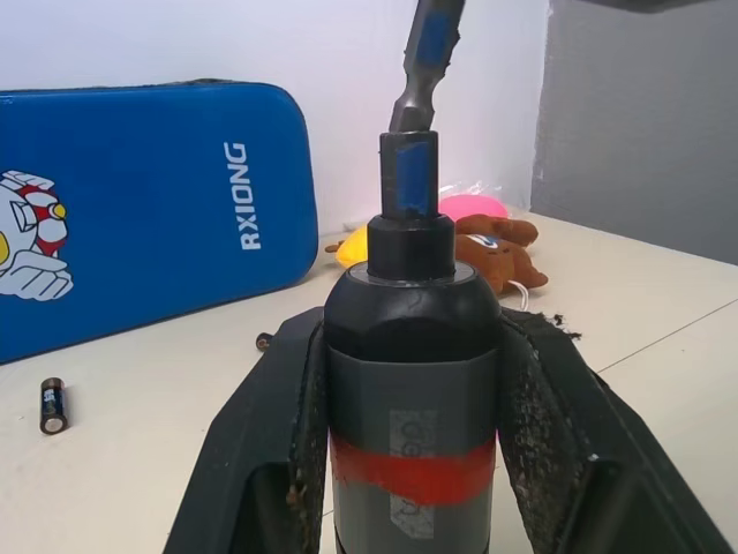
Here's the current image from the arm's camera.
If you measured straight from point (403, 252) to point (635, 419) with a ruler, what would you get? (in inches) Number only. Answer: 2
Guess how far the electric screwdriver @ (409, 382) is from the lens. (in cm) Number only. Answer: 8
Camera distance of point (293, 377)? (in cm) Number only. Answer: 7
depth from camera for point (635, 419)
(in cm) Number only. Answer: 6
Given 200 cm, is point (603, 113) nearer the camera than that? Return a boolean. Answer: true
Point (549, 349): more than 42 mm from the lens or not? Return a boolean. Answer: true
